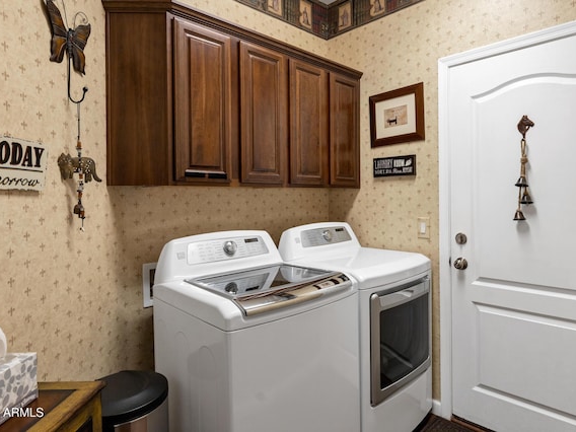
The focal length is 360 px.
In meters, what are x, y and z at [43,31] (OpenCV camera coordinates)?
(-0.90, -0.68, 1.35)

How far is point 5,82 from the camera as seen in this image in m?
1.22

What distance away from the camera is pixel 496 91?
1948 mm

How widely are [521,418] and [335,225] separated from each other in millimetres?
1489

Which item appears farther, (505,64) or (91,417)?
(505,64)

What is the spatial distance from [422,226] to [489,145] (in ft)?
1.98

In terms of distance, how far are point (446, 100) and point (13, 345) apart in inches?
93.3

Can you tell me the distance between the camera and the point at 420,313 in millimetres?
2051

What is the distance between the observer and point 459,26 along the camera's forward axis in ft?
6.81

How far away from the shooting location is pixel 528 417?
6.18ft

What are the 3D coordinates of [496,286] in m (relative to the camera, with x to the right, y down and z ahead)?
(1.17, 0.39, 1.99)

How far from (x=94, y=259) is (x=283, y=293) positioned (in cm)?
89

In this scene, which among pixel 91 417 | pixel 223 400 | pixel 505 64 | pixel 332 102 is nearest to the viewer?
pixel 91 417

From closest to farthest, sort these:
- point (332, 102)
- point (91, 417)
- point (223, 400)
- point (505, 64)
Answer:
point (91, 417) → point (223, 400) → point (505, 64) → point (332, 102)

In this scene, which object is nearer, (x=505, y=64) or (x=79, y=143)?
(x=79, y=143)

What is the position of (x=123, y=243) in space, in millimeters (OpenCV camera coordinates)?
(-808, 137, 1789)

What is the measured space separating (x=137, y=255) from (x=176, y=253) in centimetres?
29

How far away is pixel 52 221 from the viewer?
1.41m

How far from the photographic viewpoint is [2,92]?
1207 millimetres

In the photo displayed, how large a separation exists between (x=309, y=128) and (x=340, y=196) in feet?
2.45

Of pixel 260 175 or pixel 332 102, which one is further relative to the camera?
pixel 332 102

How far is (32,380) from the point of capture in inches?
38.8

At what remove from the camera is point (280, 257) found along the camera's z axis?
6.77 feet
